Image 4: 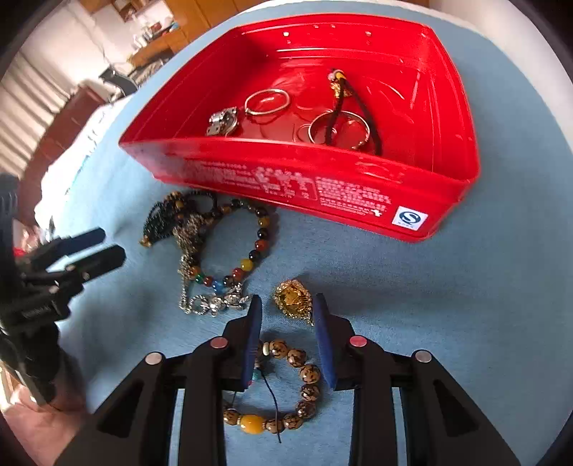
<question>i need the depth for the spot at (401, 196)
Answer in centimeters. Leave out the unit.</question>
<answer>7.9</answer>
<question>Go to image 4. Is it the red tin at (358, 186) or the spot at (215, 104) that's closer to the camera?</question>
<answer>red tin at (358, 186)</answer>
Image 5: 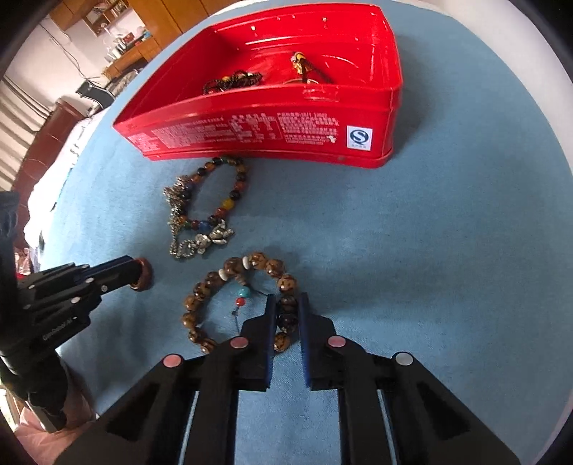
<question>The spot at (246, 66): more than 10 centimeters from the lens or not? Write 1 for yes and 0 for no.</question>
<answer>1</answer>
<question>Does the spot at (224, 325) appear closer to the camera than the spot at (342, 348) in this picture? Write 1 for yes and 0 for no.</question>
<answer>0</answer>
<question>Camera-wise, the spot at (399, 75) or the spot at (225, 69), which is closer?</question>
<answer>spot at (399, 75)</answer>
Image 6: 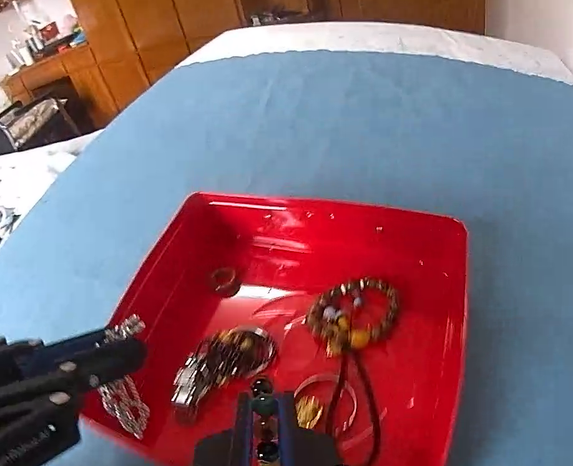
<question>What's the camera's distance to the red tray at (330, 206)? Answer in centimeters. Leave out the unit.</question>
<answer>31.3</answer>
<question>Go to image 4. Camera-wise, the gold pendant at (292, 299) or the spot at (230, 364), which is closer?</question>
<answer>spot at (230, 364)</answer>
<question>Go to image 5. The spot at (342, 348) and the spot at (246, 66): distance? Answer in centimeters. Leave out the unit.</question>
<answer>30.6</answer>
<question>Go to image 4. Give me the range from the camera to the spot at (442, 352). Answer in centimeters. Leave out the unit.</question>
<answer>9.0</answer>
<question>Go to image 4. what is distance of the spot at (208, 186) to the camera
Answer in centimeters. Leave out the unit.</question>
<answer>14.9</answer>
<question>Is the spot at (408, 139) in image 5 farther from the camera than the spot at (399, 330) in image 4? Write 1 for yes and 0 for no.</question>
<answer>1</answer>
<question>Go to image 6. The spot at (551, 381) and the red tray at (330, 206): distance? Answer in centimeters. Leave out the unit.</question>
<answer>22.8</answer>
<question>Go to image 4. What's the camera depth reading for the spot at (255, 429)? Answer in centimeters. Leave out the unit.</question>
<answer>9.2</answer>
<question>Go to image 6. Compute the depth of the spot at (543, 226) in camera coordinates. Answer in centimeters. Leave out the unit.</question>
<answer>34.1</answer>
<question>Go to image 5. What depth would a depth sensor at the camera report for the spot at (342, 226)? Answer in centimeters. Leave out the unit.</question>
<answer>12.7</answer>
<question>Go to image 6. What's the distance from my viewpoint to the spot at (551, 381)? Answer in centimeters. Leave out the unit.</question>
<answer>22.8</answer>
